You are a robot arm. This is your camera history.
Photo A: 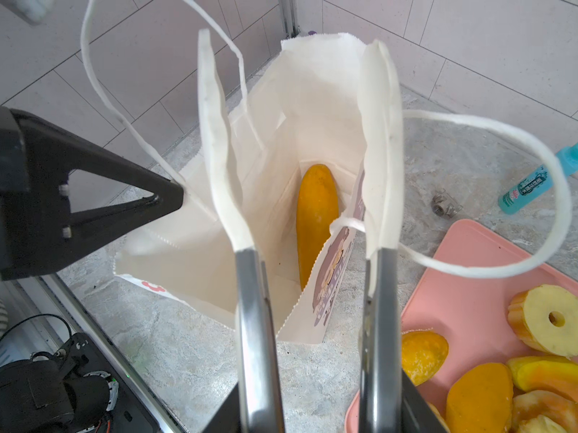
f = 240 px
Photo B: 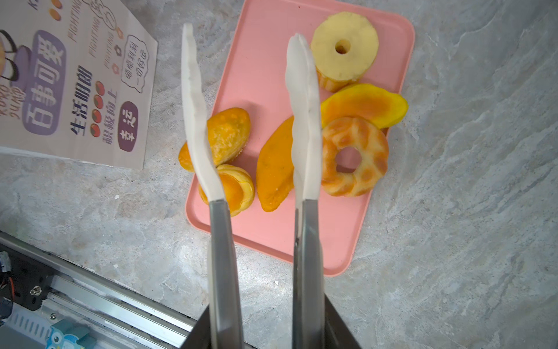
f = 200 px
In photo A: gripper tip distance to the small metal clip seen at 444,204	40.6 cm
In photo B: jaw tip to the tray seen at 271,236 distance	21.6 cm
